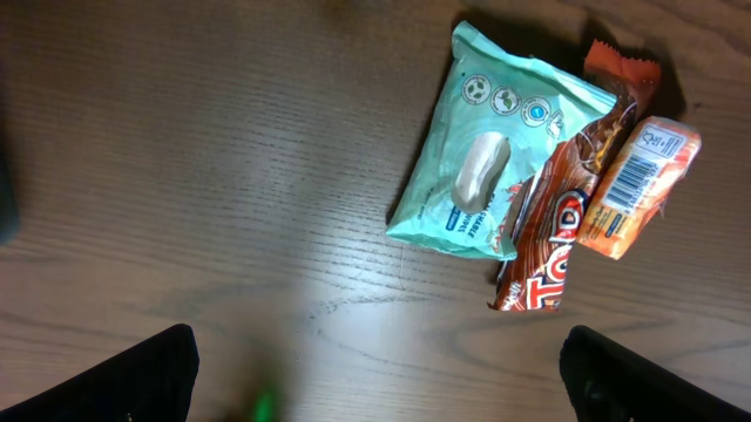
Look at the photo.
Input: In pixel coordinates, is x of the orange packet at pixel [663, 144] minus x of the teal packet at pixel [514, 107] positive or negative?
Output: Positive.
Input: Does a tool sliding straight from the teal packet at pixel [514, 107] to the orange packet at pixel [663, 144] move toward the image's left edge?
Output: No.
